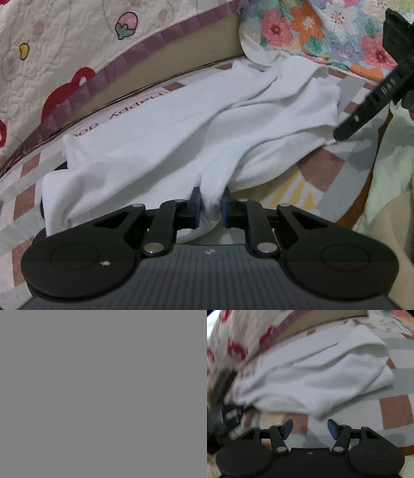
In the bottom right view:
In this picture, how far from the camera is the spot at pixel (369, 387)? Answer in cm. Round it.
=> Somewhere near 15cm.
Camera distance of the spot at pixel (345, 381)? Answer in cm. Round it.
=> Looks like 15cm.
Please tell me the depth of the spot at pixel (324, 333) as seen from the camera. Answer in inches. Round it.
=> Roughly 12in.
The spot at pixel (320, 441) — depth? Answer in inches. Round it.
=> Looks like 6in.
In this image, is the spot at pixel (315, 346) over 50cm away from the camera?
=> no
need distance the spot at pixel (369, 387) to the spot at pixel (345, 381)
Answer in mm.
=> Somewhere around 46mm.
